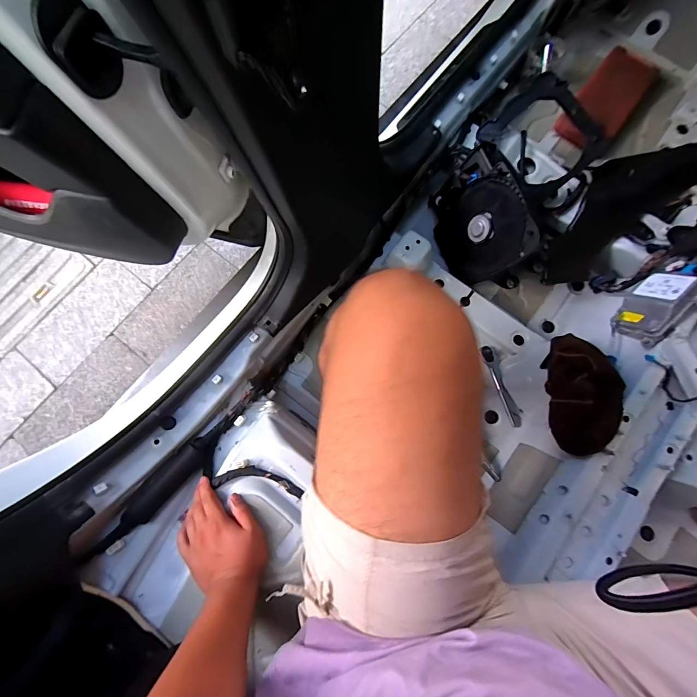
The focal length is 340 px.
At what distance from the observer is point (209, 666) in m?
0.348

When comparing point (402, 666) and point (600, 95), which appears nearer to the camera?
point (402, 666)

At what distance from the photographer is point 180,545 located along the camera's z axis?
1.730 ft

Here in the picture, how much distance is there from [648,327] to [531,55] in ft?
2.467

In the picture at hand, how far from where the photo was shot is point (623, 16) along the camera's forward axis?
0.964 meters

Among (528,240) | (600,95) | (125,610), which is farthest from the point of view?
(600,95)

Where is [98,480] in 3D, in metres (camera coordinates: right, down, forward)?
(-0.389, 0.206, 0.534)

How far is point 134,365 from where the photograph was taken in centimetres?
103.2

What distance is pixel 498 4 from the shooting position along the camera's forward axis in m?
0.866

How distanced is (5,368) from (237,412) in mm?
910

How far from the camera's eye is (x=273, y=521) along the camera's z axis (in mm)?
538

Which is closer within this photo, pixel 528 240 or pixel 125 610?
pixel 125 610

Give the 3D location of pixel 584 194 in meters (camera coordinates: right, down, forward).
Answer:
(0.526, -0.343, 0.767)

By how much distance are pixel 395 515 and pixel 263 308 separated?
0.479m

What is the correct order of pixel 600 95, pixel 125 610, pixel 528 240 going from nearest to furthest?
pixel 125 610, pixel 528 240, pixel 600 95

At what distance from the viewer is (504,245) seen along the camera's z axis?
28.52 inches

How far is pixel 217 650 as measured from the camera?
36.6 centimetres

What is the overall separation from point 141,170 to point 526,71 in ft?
3.268

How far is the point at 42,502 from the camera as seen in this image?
18.97 inches

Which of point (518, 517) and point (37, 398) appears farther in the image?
point (37, 398)

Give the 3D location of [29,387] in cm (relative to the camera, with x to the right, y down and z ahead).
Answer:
(-94.7, 11.4, 101.9)

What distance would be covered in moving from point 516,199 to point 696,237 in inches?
15.36
